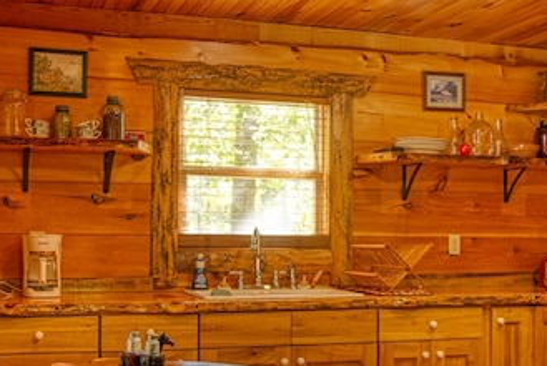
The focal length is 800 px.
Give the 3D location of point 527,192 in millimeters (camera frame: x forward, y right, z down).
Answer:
(4827, 1535, 56)

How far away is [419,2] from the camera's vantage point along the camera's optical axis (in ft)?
13.3

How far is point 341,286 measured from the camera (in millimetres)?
4413

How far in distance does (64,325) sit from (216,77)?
156 cm

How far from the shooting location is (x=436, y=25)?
14.7 ft

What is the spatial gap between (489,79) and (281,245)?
1637 millimetres

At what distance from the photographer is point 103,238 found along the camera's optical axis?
4.09m

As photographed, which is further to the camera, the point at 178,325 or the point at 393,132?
the point at 393,132

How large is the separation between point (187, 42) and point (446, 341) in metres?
2.05

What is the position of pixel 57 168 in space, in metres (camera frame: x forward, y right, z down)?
(4.04, -1.09, -0.07)

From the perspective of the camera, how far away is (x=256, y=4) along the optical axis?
4090mm

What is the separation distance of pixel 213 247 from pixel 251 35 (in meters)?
1.17

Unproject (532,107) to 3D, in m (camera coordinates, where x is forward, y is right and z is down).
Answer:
(4.71, 1.52, -0.44)

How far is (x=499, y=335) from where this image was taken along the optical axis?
13.4 feet

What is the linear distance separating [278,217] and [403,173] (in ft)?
2.55

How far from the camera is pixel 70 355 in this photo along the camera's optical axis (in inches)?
137

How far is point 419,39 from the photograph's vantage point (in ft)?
15.4

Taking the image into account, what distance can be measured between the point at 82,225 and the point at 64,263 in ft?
0.70

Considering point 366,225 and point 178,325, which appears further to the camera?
point 366,225

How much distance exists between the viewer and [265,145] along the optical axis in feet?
14.5
